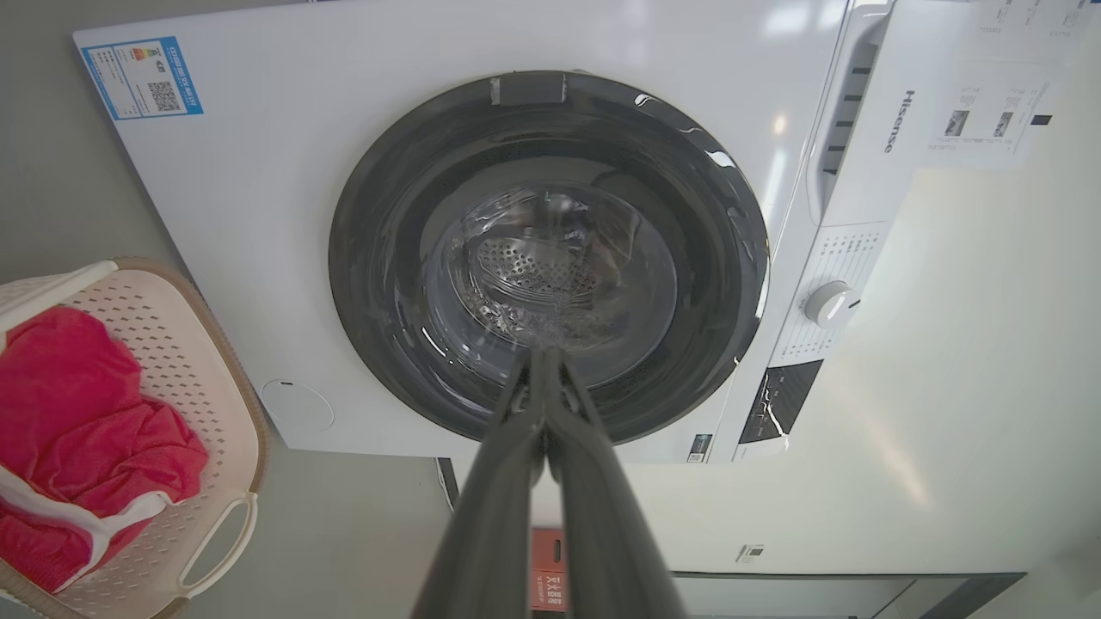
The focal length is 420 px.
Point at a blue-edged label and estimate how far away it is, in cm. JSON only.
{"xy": [139, 67], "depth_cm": 39.9}
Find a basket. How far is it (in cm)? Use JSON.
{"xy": [127, 291], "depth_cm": 38.6}
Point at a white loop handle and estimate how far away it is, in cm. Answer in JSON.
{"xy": [246, 499], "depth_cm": 45.8}
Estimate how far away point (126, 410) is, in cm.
41.5
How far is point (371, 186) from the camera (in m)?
0.426
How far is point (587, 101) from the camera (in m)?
0.373
